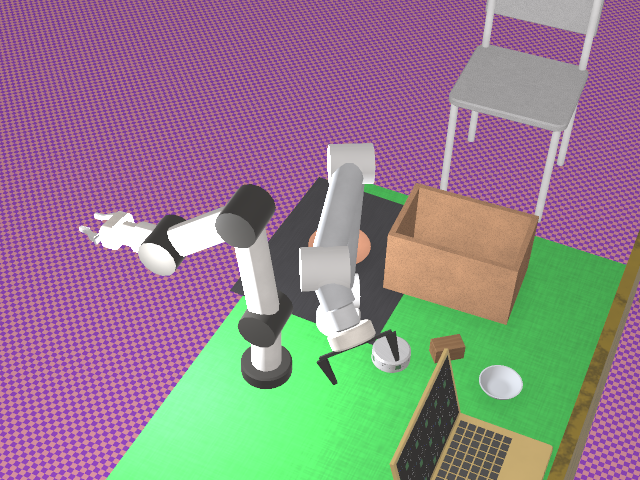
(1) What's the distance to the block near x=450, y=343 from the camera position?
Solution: About 7 feet
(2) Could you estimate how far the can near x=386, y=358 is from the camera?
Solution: About 7 feet
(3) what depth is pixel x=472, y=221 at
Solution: About 8 feet
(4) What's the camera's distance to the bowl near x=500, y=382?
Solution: About 7 feet
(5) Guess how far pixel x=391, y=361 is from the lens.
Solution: About 7 feet
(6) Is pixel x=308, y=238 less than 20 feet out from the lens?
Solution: Yes
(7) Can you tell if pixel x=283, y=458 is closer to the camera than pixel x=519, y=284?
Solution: Yes
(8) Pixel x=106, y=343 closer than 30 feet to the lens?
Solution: Yes
